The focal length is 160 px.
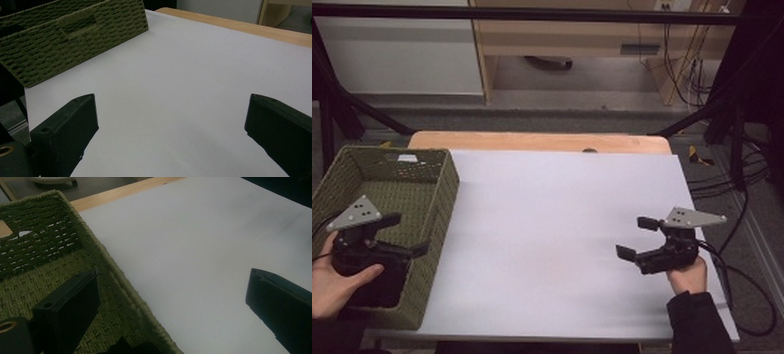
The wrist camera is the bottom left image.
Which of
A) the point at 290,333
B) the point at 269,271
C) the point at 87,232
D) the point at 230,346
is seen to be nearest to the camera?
the point at 290,333

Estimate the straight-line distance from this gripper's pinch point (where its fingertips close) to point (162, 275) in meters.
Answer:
0.192

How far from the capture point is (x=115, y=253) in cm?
33.3

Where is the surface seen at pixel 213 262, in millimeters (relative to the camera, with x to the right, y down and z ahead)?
(120, -7, 334)

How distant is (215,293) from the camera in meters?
0.287

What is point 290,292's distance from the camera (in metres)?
0.068

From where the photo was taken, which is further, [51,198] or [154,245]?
[154,245]

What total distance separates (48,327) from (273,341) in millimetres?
301

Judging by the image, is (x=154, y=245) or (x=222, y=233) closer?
(x=154, y=245)

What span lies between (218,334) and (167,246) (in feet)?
0.645

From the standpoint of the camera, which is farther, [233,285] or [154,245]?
[154,245]

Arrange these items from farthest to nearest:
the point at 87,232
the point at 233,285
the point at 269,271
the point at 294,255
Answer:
the point at 294,255, the point at 269,271, the point at 233,285, the point at 87,232

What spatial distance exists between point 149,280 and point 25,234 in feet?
0.715

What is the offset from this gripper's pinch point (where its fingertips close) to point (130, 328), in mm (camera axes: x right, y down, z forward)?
(-47, 85, 122)

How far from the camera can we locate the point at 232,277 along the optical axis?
12.26 inches

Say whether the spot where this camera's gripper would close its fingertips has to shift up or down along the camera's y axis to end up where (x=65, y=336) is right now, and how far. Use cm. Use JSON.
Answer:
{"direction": "down", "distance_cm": 1.9}

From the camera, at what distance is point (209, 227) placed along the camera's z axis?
0.406m

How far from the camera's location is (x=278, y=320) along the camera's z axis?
7.2cm

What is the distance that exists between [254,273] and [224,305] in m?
0.210

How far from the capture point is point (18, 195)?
149.7 centimetres

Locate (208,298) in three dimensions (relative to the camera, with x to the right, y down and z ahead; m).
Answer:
(0.092, 0.057, 0.280)

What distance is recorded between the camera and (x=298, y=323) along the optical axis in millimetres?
64

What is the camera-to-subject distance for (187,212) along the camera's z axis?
439 millimetres

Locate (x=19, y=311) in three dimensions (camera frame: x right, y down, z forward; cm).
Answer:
(-20.7, 6.9, 23.9)

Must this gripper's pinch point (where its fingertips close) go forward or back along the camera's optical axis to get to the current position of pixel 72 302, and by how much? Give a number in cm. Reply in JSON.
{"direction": "back", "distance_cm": 4.9}

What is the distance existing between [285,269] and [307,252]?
0.095 m

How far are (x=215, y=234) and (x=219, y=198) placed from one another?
0.589ft
